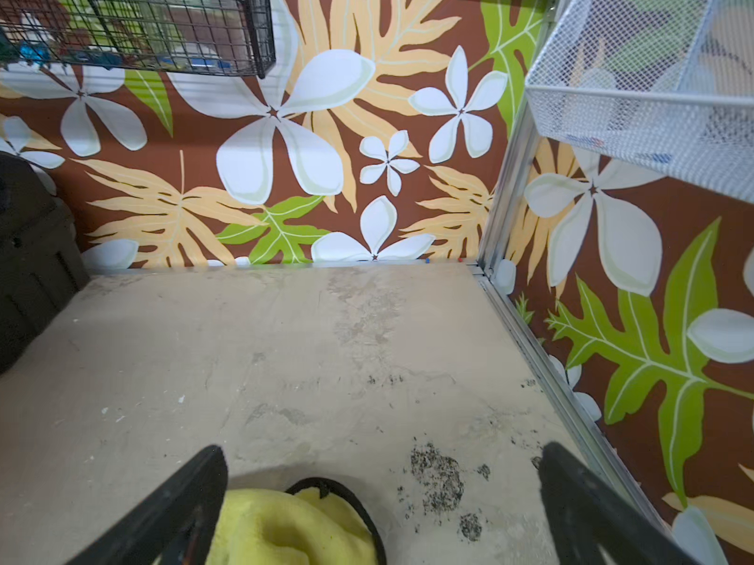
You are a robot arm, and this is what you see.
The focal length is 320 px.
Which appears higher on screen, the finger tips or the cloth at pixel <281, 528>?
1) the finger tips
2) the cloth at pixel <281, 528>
1)
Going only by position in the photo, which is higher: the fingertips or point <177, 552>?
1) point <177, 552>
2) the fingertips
2)
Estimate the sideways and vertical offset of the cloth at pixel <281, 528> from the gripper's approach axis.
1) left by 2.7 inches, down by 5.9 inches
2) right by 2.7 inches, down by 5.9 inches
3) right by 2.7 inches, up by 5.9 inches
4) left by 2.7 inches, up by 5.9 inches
1)
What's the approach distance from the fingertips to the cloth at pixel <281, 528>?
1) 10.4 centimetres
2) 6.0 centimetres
2)
